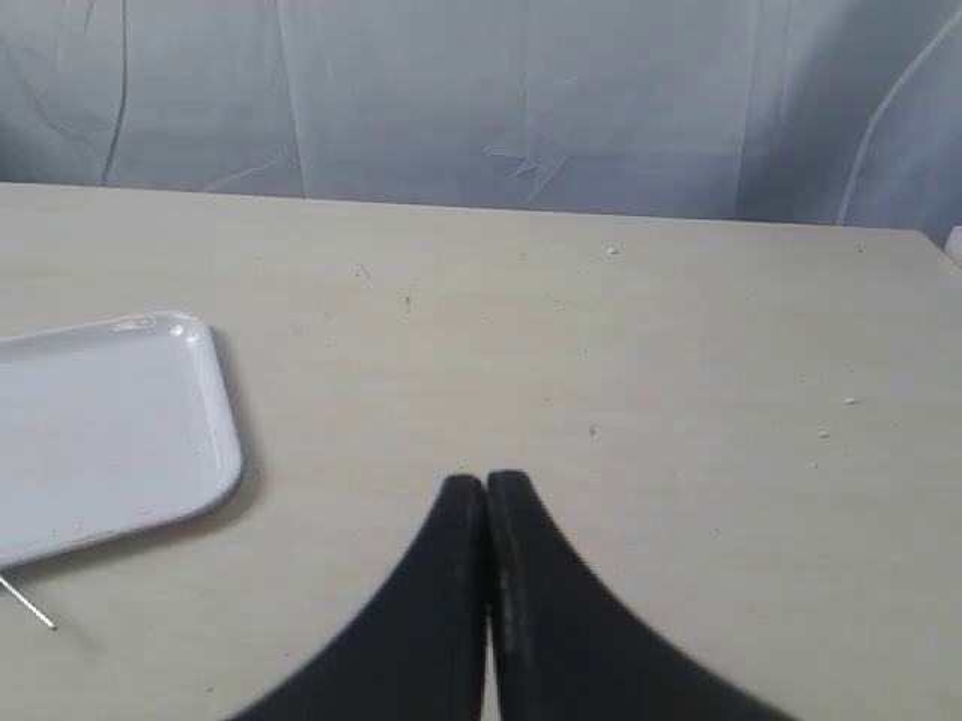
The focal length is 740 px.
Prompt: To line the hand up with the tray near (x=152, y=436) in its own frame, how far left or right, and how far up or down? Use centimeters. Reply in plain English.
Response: Aligning the claw with the tray near (x=152, y=436) in gripper coordinates takes 17.6cm to the left and 12.2cm down.

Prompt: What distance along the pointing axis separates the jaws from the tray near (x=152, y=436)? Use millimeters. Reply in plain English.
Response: Depth-wise, along the approach, the tray near (x=152, y=436) lies in front of the fingers by 260mm.

